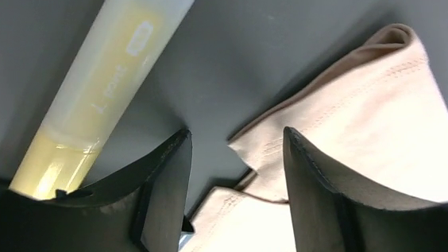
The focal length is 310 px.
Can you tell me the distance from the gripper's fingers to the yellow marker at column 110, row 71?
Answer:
About 6.8 centimetres straight-line.
